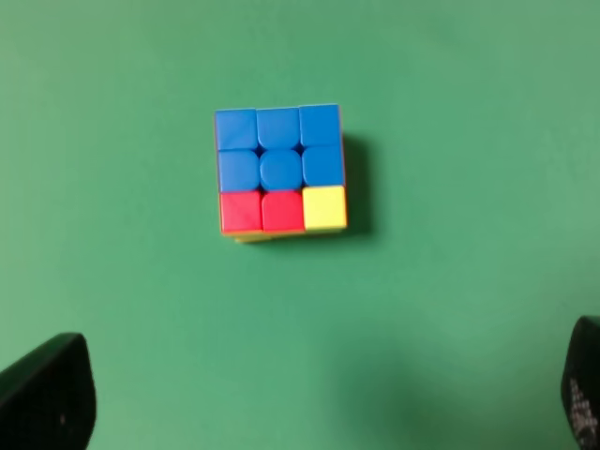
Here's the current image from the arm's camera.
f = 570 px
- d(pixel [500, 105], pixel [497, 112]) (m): 0.004
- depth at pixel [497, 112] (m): 0.307
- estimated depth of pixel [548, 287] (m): 0.305
